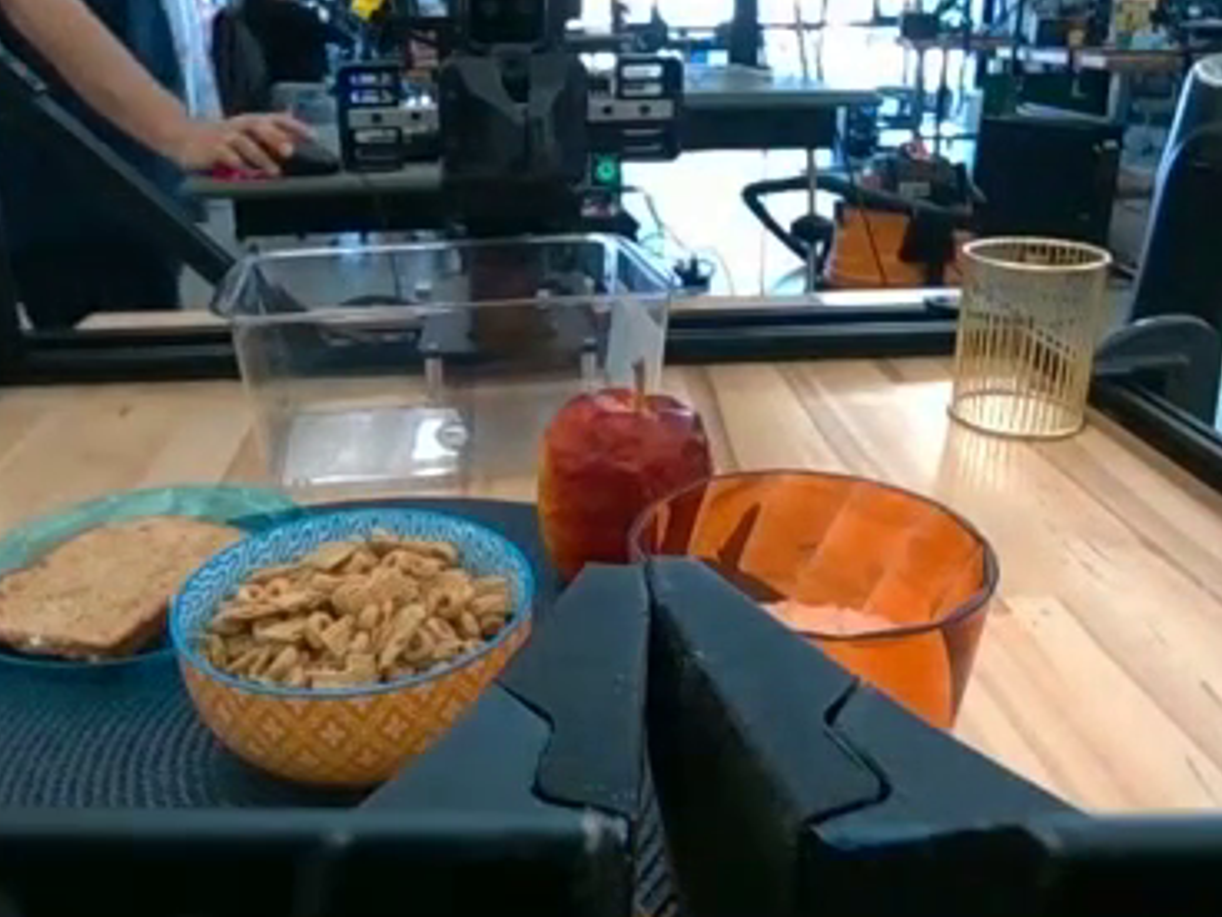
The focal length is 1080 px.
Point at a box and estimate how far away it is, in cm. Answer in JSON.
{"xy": [420, 347], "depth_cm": 55.7}
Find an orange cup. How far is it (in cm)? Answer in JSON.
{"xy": [865, 563], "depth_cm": 30.1}
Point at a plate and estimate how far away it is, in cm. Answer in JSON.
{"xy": [127, 506], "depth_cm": 53.9}
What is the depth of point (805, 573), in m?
0.31
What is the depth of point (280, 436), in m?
0.57
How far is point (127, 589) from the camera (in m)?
0.47
